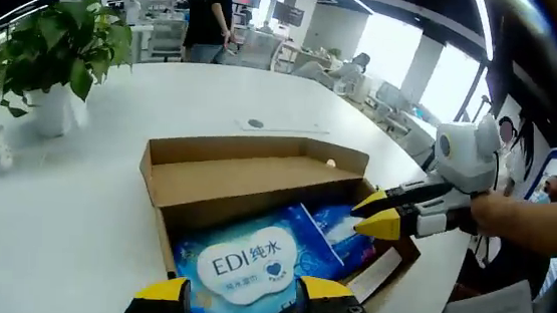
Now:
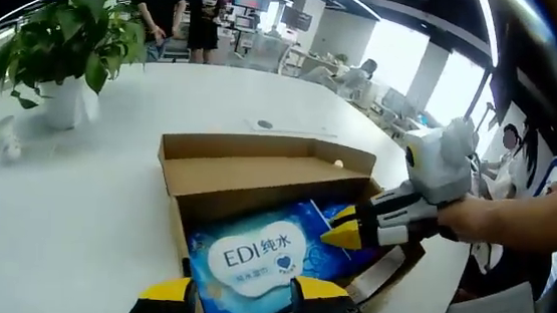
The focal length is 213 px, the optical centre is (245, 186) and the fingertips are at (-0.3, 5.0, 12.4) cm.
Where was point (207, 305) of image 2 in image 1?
out of view
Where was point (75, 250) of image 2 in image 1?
[65, 259]
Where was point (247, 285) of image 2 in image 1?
[237, 293]
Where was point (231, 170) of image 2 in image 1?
[219, 173]
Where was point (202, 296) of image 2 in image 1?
[191, 305]
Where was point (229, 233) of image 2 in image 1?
[218, 240]
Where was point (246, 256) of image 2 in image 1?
[235, 264]
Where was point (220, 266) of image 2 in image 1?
[209, 274]
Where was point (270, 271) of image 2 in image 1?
[259, 279]
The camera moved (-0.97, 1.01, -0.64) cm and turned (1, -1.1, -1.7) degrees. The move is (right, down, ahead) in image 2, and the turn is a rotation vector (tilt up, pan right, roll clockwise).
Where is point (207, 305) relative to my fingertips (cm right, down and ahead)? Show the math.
In image 1: out of view, so can't triangulate
Depth by eye ≈ 16.9 cm
Right of the camera ≈ -3.5 cm
Down from the camera ≈ 10.8 cm
From the fingertips = (right, down, depth) - fingertips = (-3.5, 10.8, 16.9) - (-0.3, 5.0, 12.4) = (-3.2, 5.8, 4.5) cm
Between the fingers? no
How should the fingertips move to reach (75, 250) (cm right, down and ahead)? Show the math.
In image 1: (65, 259)
Lens distortion: too large to triangulate
Depth by eye ≈ 19.2 cm
Right of the camera ≈ -21.1 cm
Down from the camera ≈ 8.0 cm
From the fingertips = (right, down, depth) - fingertips = (-21.1, 8.0, 19.2) - (-0.3, 5.0, 12.4) = (-20.8, 3.0, 6.8) cm
Between the fingers? no
